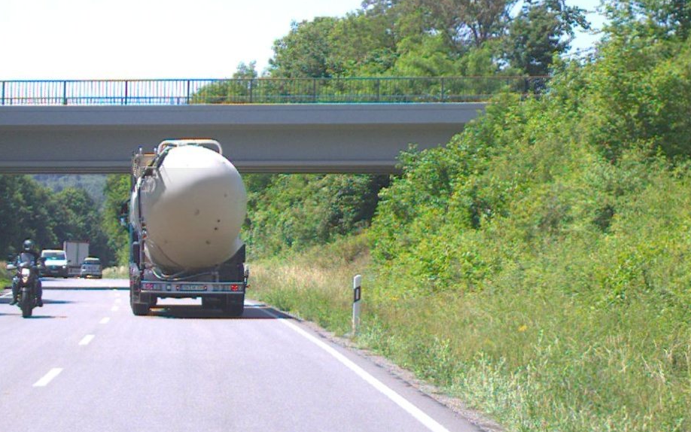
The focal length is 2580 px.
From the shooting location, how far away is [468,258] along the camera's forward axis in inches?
2820

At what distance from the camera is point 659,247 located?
43.5 m

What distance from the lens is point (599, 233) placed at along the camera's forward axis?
54.4m

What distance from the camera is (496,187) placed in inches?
2903

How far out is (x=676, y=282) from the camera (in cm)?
4095

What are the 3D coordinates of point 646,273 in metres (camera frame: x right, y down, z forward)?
(4.98, 0.95, 42.84)

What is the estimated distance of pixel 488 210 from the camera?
74177mm

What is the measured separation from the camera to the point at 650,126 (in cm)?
5574

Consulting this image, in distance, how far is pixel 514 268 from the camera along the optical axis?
204ft

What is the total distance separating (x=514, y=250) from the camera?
62.6 meters
